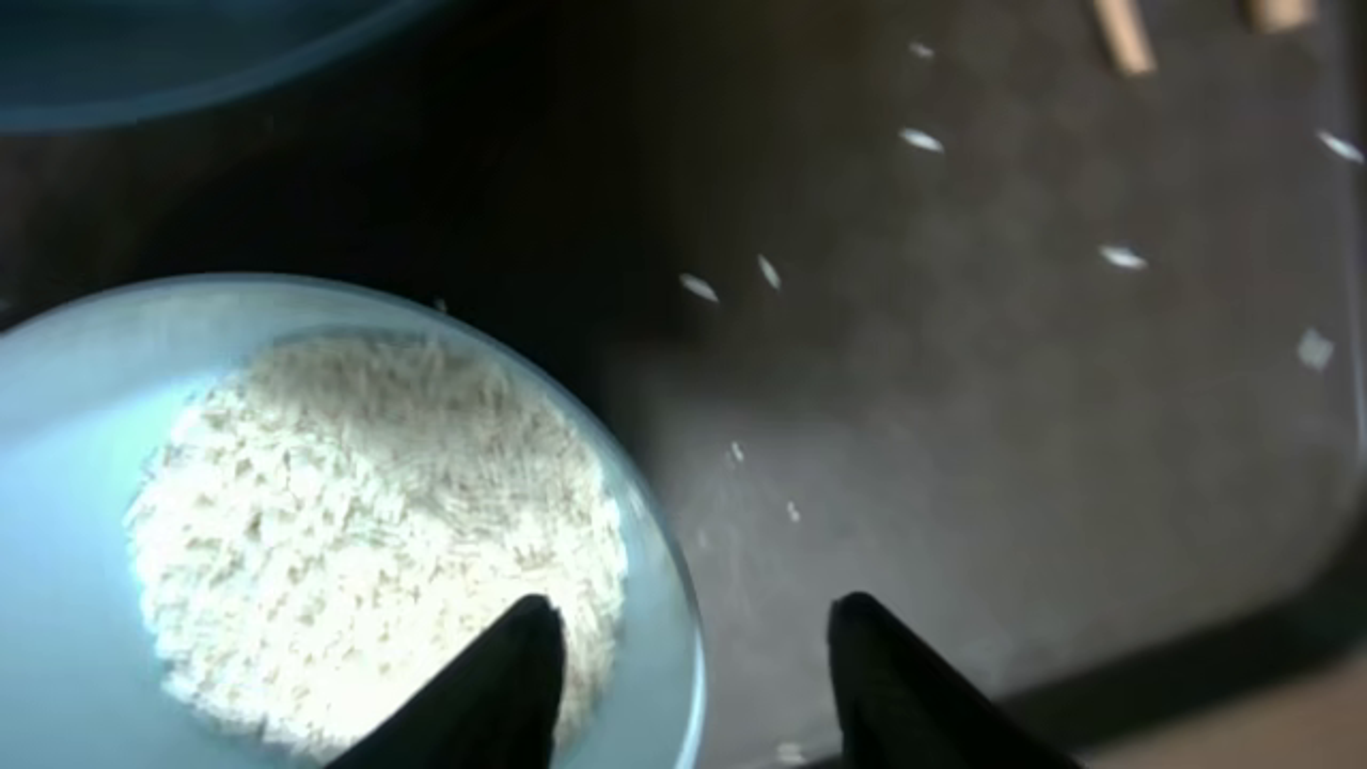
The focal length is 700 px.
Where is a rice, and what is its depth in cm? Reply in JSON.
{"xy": [372, 498], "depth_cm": 13.1}
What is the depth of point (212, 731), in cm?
13.7
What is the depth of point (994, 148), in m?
0.137
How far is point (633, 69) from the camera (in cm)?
12.8
